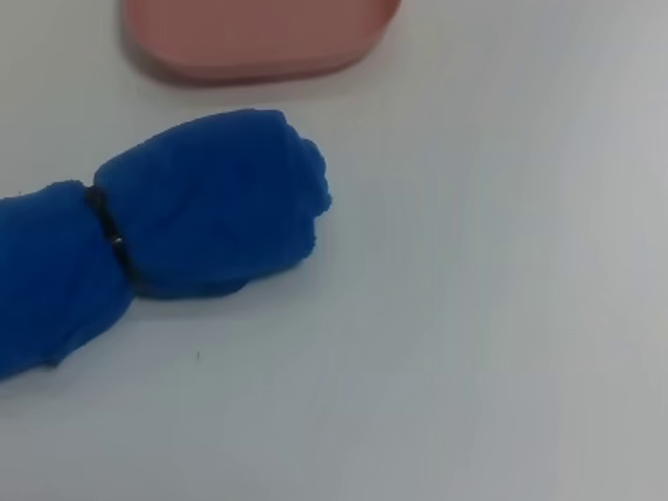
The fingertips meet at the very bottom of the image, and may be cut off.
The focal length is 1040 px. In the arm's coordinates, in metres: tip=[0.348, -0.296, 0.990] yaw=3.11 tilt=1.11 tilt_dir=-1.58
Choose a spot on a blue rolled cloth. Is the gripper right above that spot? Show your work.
Blue rolled cloth: pixel (126, 242)
Spot straight below the gripper: below the picture
Offset right in the picture: about -0.072 m
Offset up in the picture: about 0.206 m
Picture right, in the arm's axes = (cos(yaw), sin(yaw)) = (cos(3.11), sin(3.11)) = (-1.000, 0.032)
Picture up, in the arm's axes = (-sin(yaw), cos(yaw)) = (-0.032, -1.000)
Move = offset right * picture right + offset up * picture up = -0.072 * (-1.000, 0.032) + 0.206 * (-0.032, -1.000) = (0.065, -0.208) m
Goal = tip + move = (0.348, -0.296) + (0.065, -0.208) = (0.413, -0.504) m
Distance to move = sqrt(0.065^2 + (-0.208)^2) = 0.218 m
Lined up (within 0.02 m)? 0.218 >= 0.02, so no
